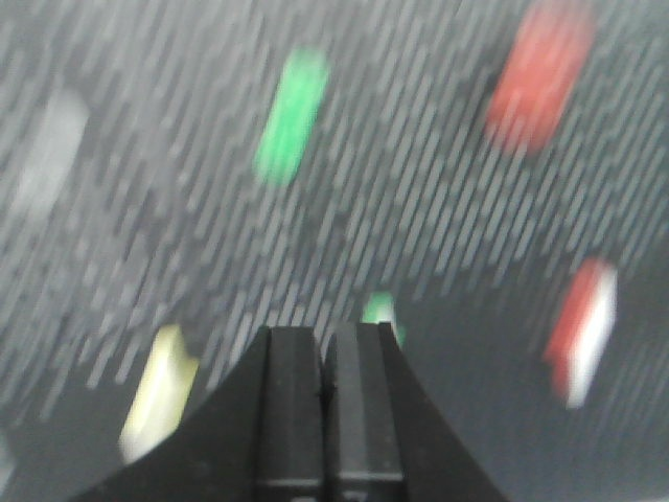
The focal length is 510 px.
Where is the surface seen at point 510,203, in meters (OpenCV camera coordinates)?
(0.108, -0.015, 0.301)

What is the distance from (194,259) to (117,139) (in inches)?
2.86

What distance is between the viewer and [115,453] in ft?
0.98

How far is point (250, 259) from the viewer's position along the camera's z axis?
0.937 feet

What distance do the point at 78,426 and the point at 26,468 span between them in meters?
0.04

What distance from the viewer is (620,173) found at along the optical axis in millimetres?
305

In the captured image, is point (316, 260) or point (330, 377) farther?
point (316, 260)

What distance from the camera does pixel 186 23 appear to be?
9.68 inches

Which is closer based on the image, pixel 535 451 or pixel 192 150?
pixel 192 150

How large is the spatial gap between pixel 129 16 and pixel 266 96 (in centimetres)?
7.2

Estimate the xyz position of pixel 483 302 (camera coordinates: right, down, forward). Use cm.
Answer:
(9.7, 4.4, 31.3)

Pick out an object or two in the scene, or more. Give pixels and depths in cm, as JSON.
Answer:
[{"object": "red block", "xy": [538, 78], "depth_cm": 26.6}]

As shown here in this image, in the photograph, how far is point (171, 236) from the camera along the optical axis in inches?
10.78

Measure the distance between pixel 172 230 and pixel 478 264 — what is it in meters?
0.17

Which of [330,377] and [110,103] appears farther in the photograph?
[110,103]

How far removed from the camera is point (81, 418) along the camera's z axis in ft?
0.95

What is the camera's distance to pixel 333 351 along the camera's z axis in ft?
0.32

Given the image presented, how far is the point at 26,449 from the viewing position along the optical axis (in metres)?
0.29
